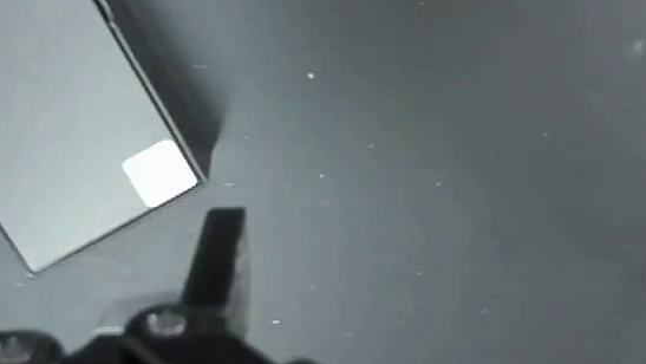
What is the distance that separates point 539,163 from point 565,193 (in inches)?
1.01

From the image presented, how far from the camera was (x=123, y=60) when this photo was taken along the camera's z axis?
16.06 inches

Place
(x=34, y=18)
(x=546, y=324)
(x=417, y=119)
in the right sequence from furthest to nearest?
1. (x=546, y=324)
2. (x=417, y=119)
3. (x=34, y=18)

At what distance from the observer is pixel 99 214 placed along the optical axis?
0.428 metres

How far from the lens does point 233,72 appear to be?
1.619 feet

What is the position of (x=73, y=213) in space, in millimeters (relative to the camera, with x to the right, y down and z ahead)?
(-122, 15, 426)

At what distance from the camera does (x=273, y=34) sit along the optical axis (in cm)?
49.0

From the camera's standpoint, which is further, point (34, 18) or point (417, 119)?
point (417, 119)

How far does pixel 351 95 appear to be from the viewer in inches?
19.81

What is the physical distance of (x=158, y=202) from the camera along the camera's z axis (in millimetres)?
431

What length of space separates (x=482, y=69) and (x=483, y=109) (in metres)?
0.024

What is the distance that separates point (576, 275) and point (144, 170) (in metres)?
0.281

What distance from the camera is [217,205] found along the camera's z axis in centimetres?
51.3

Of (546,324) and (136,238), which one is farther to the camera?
(546,324)

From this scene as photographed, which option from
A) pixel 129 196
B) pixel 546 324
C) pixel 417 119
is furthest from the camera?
pixel 546 324

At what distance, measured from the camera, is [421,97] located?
0.508m

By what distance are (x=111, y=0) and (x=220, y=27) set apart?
72 millimetres

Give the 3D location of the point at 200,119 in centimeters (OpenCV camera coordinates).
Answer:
(-7.1, -3.6, 49.9)

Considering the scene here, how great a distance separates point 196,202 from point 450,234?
155 millimetres

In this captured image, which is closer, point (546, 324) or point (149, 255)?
point (149, 255)

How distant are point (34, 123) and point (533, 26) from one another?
0.926 feet

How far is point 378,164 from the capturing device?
0.516 m

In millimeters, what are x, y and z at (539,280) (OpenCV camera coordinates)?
(135, 61, 544)
